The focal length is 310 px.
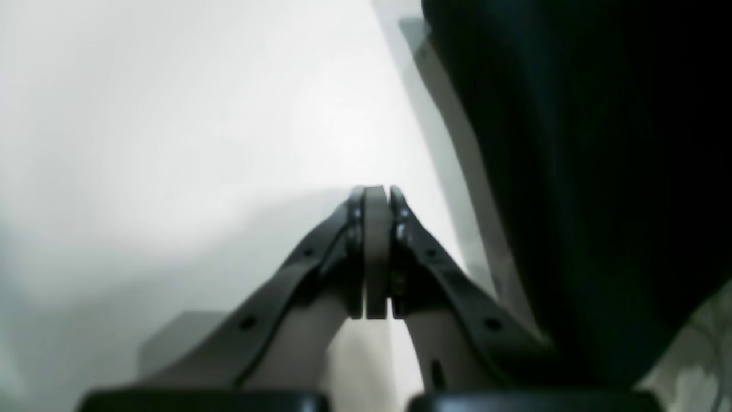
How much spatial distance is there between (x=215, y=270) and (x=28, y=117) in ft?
0.283

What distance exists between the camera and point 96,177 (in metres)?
0.112

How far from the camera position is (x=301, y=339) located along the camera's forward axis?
2.92 inches

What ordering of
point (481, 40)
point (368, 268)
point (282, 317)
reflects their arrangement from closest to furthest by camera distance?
1. point (282, 317)
2. point (368, 268)
3. point (481, 40)

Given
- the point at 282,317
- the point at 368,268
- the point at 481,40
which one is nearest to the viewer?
the point at 282,317

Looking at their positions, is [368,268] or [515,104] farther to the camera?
[515,104]

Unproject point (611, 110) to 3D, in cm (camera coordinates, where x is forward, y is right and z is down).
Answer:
(14.4, 11.2, -4.6)

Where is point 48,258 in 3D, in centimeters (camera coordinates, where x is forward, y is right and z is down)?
(10.9, -11.6, 1.8)

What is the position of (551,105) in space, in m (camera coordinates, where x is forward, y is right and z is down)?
(0.141, 0.081, -0.047)

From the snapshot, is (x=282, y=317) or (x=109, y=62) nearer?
(x=282, y=317)

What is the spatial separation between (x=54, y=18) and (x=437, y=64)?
0.152 m

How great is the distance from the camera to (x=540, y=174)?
0.459ft

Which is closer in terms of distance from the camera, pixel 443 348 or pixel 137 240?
pixel 443 348

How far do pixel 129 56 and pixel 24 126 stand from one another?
1.72 inches

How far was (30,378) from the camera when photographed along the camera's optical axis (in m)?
0.105

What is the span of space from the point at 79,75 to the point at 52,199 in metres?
0.047

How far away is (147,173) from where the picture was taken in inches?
4.54

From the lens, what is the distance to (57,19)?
0.114 metres

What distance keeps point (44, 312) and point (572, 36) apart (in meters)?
0.237

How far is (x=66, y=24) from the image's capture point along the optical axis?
11.5 cm

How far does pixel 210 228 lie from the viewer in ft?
0.386

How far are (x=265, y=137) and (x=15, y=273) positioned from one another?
9.9 centimetres

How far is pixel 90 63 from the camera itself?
114 mm
